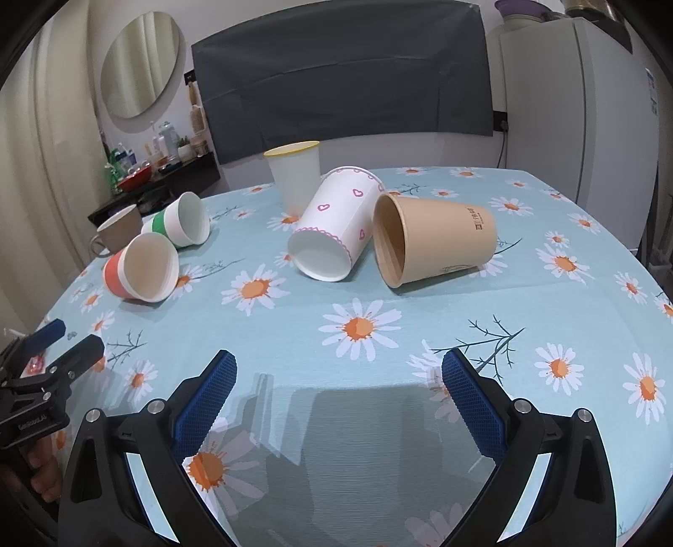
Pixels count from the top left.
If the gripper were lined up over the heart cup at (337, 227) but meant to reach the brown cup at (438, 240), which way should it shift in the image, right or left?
right
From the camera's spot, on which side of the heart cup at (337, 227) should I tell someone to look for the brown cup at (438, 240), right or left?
right
